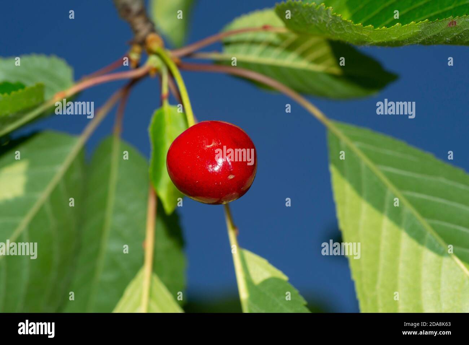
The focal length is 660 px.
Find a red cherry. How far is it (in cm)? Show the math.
Location: (212, 162)
Edges: (166, 161), (257, 164)
Size in pixels = √((257 − 166)² + (164 − 161)²) = 91 px
Physical size ≈ 2.2 cm
Depth = focal length × physical size ÷ size in pixels = 660 × 2.2 ÷ 91 = 16.0 cm
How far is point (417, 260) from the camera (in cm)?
19.4
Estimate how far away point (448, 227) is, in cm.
19.5
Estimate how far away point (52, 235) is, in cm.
22.4
